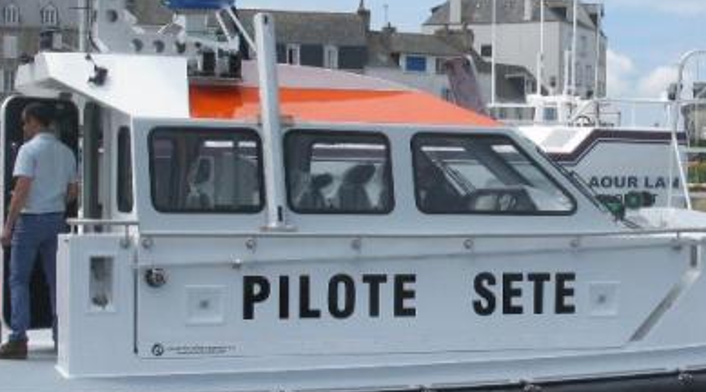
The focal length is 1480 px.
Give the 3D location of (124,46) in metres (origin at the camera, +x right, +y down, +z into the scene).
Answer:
(-1.13, -0.74, 7.50)

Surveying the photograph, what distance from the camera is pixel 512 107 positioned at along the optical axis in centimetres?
1969

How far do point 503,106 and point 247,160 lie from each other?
13.0 m

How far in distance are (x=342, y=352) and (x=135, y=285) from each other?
948mm

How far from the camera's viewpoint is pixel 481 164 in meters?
6.87

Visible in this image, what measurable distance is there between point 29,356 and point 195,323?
1003 millimetres

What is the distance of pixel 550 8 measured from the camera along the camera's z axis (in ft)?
191

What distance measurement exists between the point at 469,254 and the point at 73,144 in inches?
86.6

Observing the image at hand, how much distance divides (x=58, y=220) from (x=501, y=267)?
2.07 m

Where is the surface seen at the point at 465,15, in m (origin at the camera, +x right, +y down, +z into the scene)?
(4.64, -7.46, 60.89)

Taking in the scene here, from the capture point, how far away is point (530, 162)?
6.90m

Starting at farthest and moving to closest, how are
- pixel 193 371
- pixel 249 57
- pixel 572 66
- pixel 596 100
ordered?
pixel 572 66 > pixel 596 100 > pixel 249 57 > pixel 193 371

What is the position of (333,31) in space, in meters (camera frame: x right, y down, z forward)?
(-0.64, -5.39, 48.83)

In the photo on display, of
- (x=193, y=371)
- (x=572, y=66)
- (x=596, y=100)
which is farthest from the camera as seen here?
(x=572, y=66)

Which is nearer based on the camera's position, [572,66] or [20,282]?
[20,282]

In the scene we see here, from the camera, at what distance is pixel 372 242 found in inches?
261

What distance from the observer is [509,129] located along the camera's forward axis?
6842 mm

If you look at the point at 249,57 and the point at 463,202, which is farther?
the point at 249,57

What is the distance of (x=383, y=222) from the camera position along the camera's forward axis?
6.72 metres

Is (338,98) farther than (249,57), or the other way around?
(249,57)

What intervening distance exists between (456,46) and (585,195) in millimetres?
44753

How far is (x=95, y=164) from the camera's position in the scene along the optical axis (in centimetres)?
734

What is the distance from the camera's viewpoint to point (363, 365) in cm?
656
